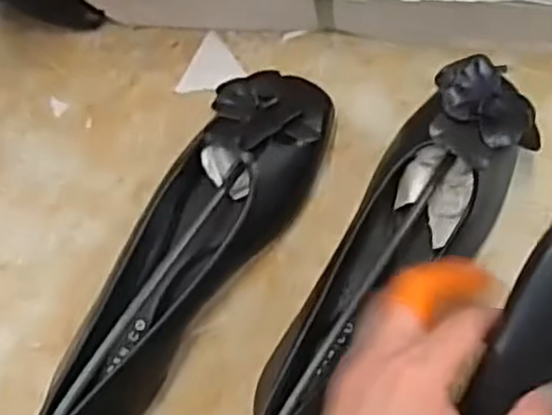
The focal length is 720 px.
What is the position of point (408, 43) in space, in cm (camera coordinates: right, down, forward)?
(8.6, -10.5, 46.3)

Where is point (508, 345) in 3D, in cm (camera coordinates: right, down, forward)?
(10.4, 6.1, 30.8)

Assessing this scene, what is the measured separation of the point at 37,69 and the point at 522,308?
354mm

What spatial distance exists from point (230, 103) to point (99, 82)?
4.51 inches

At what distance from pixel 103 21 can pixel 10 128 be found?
0.091 m

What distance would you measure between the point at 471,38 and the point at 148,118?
8.46 inches

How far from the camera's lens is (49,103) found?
19.69 inches

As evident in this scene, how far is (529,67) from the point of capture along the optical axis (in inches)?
17.60

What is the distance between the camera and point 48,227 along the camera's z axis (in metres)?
0.479

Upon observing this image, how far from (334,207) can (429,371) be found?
0.169m

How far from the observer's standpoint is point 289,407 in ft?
1.199

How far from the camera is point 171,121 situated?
19.19 inches

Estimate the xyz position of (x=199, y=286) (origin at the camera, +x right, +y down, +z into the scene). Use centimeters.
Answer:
(-4.1, 4.5, 41.3)

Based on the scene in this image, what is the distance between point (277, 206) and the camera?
0.434 m

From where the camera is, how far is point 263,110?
0.416 m

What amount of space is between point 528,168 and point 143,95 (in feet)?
0.821

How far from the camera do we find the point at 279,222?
1.450 feet

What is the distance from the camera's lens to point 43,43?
510 millimetres
